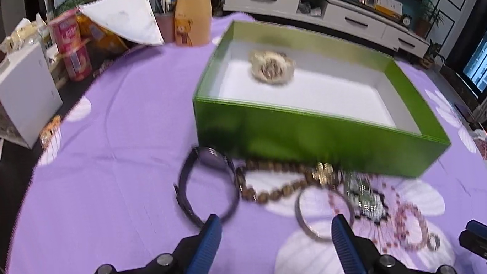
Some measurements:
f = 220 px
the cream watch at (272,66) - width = 0.06 metres
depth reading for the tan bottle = 0.29 metres
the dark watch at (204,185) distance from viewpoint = 0.19 metres
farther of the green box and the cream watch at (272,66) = the cream watch
